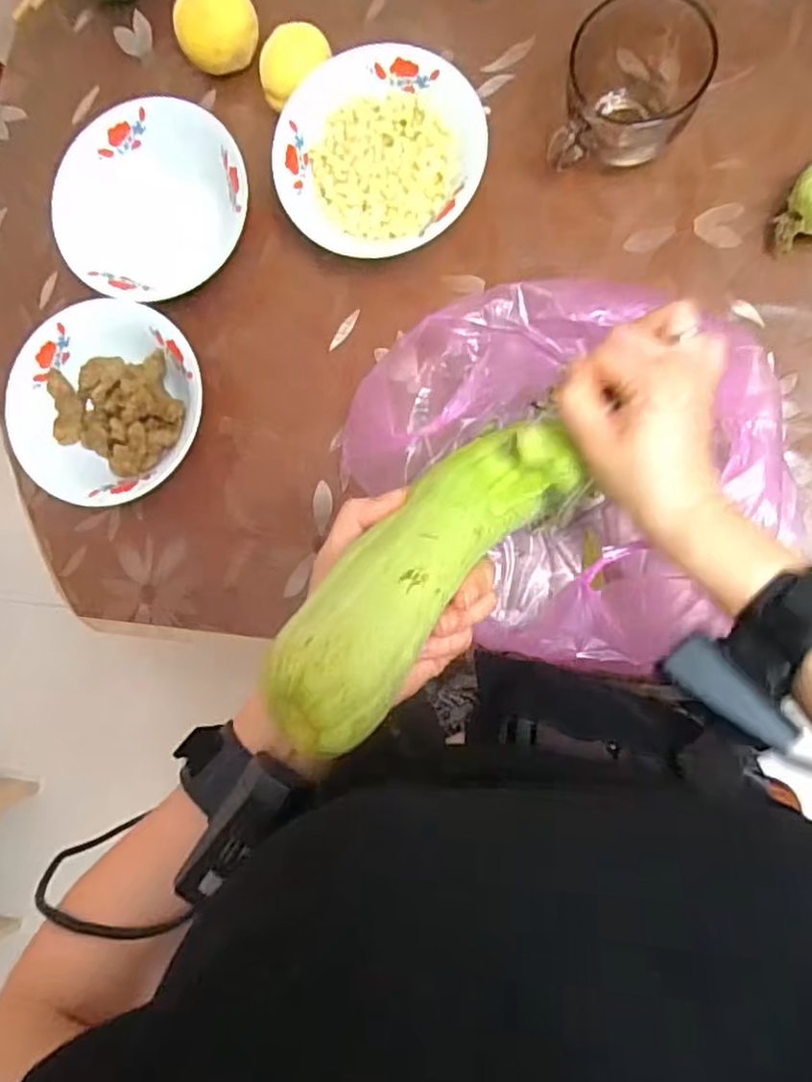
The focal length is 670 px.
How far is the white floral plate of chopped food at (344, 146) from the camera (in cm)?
55.8
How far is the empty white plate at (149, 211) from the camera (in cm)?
57.2
